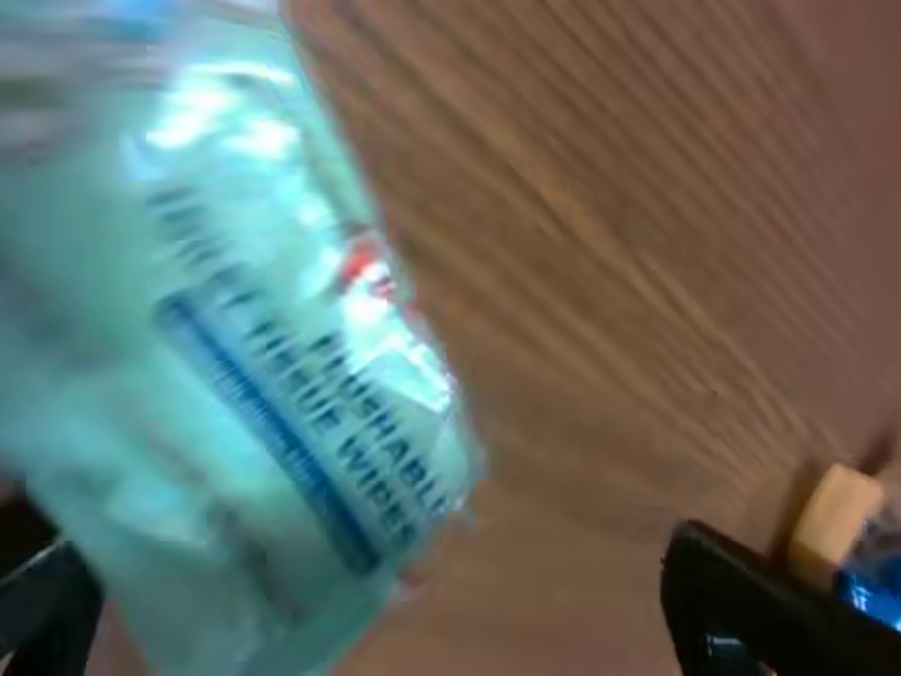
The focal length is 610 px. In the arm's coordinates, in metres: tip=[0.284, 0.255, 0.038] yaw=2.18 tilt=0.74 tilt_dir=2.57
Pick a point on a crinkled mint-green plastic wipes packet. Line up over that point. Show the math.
Crinkled mint-green plastic wipes packet: at (100, 291)
Where the gripper would land: (243, 471)
Offset right in the image: about -0.028 m
Offset up in the image: about 0.040 m
Image right, in the arm's axes = (cos(yaw), sin(yaw)) = (cos(2.18), sin(2.18)) = (-0.572, 0.820)
Image up, in the arm's axes = (-sin(yaw), cos(yaw)) = (-0.820, -0.572)
Move = offset right * image right + offset up * image up = -0.028 * (-0.572, 0.820) + 0.040 * (-0.820, -0.572) = (-0.017, -0.046) m
Goal = tip + move = (0.284, 0.255) + (-0.017, -0.046) = (0.267, 0.209) m
Distance to move = sqrt((-0.017)^2 + (-0.046)^2) = 0.049 m
Lined up already (within 0.02 m)? 0.049 >= 0.02, so no
